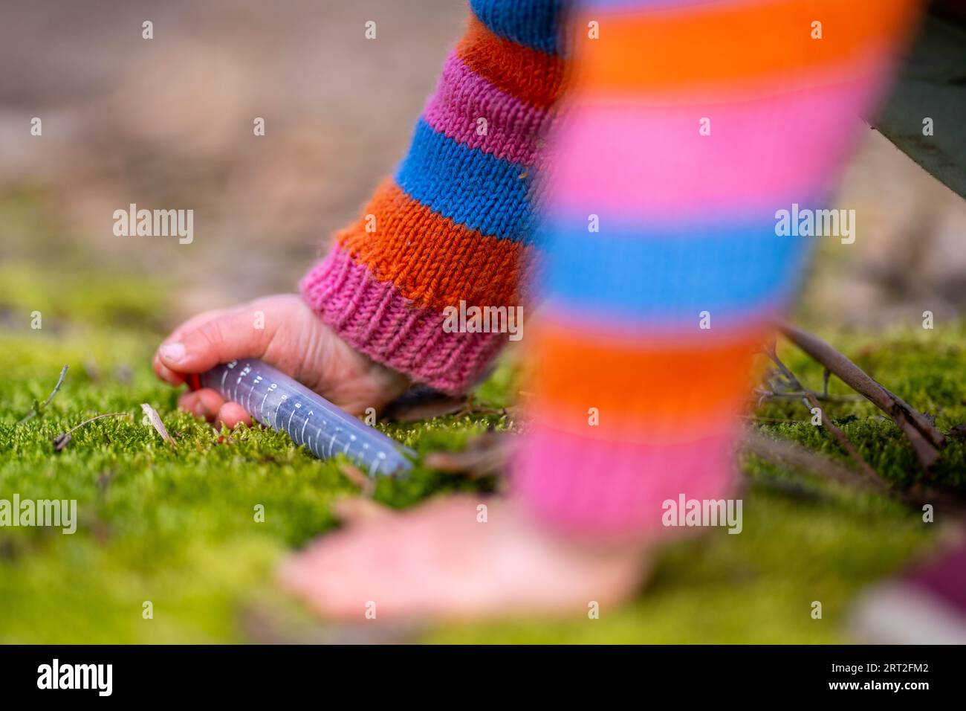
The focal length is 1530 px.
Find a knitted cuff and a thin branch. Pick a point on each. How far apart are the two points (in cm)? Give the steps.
Knitted cuff: at (395, 326), depth ≈ 75.7 cm
Thin branch: at (872, 393), depth ≈ 67.0 cm
Offset across the image ≈ 21.7 cm
Depth offset = 75.7 − 67.0 = 8.7 cm
Straight-line distance = √(offset across the image² + depth offset²) = √(21.7² + 8.7²) = 23.4 cm
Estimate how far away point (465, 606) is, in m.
0.472
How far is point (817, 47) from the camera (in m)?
0.462
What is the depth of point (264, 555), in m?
0.513
